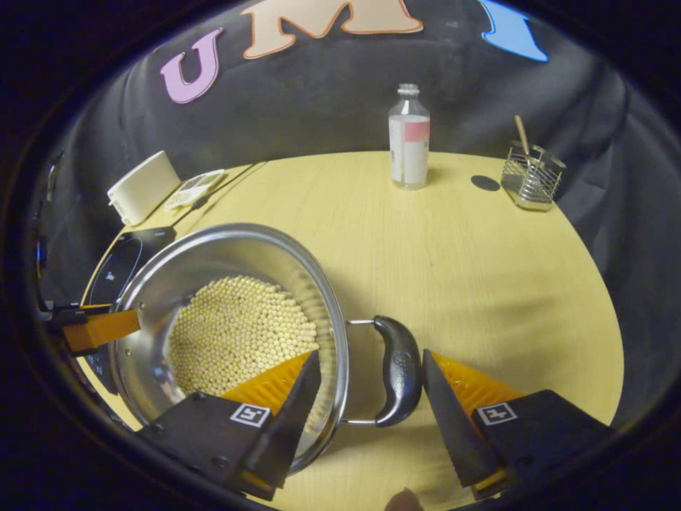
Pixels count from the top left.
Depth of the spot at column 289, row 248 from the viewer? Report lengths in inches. approx. 7 in
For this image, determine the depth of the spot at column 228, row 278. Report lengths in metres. approx. 0.25 m
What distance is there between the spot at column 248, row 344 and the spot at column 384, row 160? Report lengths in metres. approx. 0.43 m
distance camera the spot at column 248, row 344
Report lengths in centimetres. approx. 20 cm
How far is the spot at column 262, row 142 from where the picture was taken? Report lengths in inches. approx. 19 in
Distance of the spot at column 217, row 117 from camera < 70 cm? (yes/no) yes
